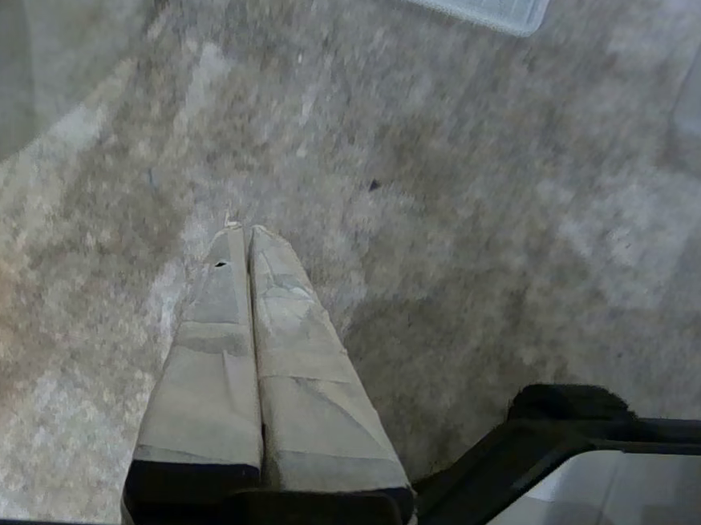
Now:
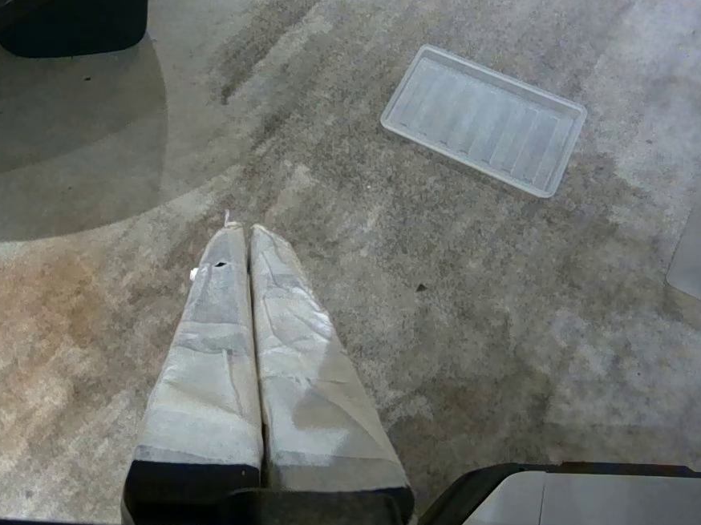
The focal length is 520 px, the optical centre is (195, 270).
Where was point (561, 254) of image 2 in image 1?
[544, 109]
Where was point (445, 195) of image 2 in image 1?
[398, 53]
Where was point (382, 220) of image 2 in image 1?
[320, 103]
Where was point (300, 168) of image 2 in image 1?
[209, 49]
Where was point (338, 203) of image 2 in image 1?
[263, 91]
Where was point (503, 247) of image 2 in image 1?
[472, 112]
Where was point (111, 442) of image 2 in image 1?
[47, 429]
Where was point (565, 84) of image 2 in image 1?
out of view
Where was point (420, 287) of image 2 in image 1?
[374, 185]
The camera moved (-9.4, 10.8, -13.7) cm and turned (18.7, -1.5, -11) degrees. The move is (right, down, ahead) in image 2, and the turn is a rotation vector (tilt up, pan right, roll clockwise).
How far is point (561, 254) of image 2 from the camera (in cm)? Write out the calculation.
In image 1: (544, 109)
Lens distortion: small
With the camera's turn undone = (544, 109) rotated by (-18.7, 1.5, 11) degrees = (563, 351)
Disparity in y = 351 - 254 = 97 px
Pixels from centre = 351 - 270 = 81 px
Depth = (focal length × move down - pixels from centre × move ahead) / disparity = (520 × 10.8 - 81 × (-13.7)) / 97 = (5616 - (-1109.7)) / 97 = 6725.7 / 97 = 69.3 cm
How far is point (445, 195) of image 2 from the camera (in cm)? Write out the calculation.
In image 1: (398, 53)
Lens distortion: small
With the camera's turn undone = (398, 53) rotated by (-18.7, 1.5, 11) degrees = (420, 272)
Disparity in y = 272 - 195 = 77 px
Pixels from centre = 272 - 270 = 2 px
Depth = (focal length × move down - pixels from centre × move ahead) / disparity = (520 × 10.8 - 2 × (-13.7)) / 77 = (5616 - (-27.4)) / 77 = 5643.4 / 77 = 73.3 cm
